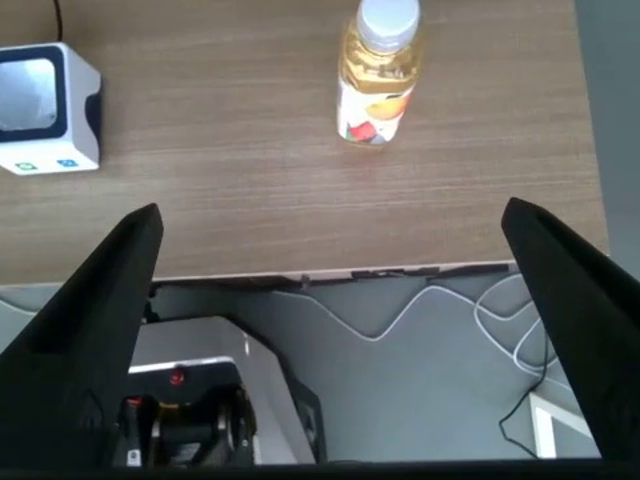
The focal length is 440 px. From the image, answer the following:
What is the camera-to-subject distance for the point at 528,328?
3.715 ft

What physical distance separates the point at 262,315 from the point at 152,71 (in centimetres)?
79.9

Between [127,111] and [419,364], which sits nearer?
[127,111]

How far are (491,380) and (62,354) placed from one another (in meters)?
1.190

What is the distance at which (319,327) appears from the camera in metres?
1.143

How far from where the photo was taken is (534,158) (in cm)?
42.5

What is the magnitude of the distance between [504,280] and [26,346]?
47.58 inches

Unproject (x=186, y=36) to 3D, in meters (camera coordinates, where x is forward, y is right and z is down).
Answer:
(0.450, -0.142, -0.215)

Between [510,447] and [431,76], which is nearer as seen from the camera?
[431,76]

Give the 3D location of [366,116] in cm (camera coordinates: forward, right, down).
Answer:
(35.6, 3.7, -10.0)

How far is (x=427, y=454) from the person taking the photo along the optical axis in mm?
1092

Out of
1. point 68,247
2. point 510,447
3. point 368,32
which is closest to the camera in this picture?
point 368,32

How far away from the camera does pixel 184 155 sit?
0.427 m

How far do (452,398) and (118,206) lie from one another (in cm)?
97.3

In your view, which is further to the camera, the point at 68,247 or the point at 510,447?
the point at 510,447

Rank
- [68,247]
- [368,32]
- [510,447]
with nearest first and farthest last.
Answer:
1. [368,32]
2. [68,247]
3. [510,447]

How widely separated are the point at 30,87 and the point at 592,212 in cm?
53.7

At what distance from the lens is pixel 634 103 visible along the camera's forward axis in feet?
3.931

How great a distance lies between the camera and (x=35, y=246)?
410 mm

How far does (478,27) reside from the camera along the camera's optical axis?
0.446m

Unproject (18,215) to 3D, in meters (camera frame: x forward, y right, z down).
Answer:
(0.416, -0.302, -0.025)

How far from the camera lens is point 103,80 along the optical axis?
44.2cm

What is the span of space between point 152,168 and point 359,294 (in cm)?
81.0
